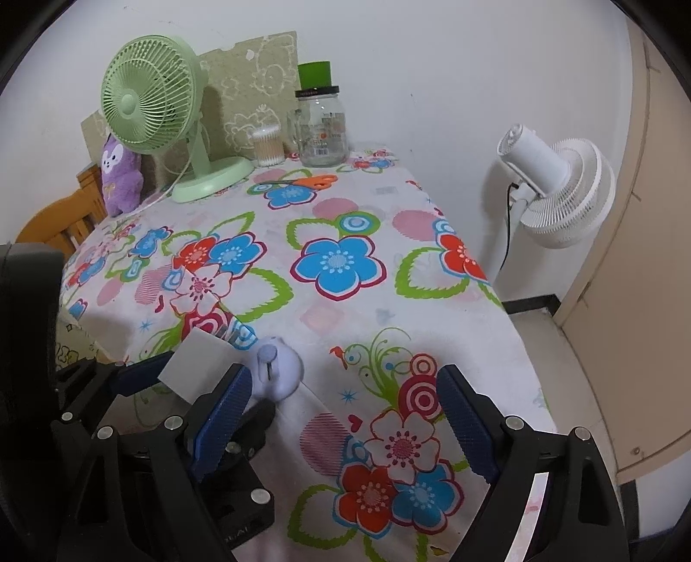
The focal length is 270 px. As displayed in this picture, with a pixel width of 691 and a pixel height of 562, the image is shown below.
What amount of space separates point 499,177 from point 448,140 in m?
0.185

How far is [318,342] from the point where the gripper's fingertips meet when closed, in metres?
0.049

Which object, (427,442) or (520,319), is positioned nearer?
(427,442)

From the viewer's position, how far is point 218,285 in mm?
222

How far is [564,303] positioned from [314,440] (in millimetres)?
1279

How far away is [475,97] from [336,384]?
0.645m

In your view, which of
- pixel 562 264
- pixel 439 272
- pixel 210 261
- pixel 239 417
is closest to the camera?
pixel 239 417

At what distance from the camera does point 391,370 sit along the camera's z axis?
15.6 cm

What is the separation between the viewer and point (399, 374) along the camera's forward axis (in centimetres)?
15.4

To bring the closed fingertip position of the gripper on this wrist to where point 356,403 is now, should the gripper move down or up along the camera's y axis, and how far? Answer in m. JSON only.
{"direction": "down", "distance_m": 0.025}

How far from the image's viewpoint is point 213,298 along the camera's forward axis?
8.25 inches

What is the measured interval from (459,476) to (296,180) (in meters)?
0.406

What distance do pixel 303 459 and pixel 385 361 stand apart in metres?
0.077

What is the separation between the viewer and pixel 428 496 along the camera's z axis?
0.101 m

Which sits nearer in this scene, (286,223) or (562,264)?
(286,223)

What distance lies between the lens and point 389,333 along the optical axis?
17.5 cm

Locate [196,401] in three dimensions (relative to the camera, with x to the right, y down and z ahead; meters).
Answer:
(-0.053, 0.038, 0.080)

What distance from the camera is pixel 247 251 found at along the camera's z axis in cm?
25.5

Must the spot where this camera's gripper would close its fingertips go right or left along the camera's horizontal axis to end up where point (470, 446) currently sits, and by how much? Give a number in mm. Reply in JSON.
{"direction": "right", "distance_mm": 43}

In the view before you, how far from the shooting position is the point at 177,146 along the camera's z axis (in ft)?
1.483

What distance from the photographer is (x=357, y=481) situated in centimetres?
11.2

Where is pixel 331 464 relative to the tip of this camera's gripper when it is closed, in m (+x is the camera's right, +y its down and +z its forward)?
(-0.007, 0.052, -0.010)

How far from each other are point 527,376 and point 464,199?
606mm

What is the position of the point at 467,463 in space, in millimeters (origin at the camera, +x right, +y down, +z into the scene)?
(66, 89, 110)

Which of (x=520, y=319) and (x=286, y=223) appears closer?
(x=286, y=223)

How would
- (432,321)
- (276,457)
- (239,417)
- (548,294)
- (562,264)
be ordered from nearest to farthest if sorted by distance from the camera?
(239,417) → (276,457) → (432,321) → (562,264) → (548,294)

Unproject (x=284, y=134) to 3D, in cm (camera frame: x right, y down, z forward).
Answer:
(-12.3, -33.9, 47.6)
